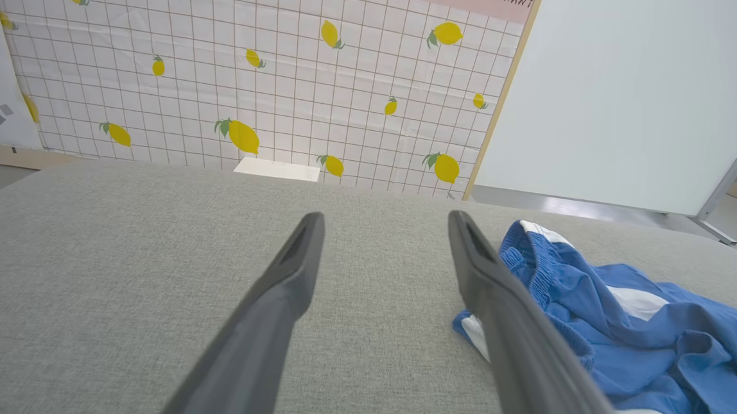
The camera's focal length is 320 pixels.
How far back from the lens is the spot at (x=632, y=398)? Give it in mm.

It's 193 millimetres away.

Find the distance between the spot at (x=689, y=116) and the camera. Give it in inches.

Looks like 40.8 inches.

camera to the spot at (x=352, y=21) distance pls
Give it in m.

Close to 0.716 metres.

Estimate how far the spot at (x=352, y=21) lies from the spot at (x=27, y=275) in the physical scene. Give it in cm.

Somewhere around 72.8 centimetres.

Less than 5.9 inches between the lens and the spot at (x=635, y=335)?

no

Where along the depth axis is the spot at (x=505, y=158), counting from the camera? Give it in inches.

Depth: 43.4 inches.

